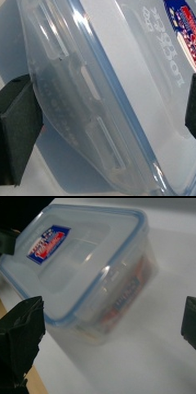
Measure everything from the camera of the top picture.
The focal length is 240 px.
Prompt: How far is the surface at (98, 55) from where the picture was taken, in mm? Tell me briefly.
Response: Maybe 74mm.

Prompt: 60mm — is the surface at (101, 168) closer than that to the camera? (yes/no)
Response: No

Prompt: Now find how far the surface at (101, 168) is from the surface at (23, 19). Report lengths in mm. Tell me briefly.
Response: About 59mm apart.

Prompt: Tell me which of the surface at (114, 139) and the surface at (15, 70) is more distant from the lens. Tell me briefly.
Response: My answer is the surface at (15, 70).

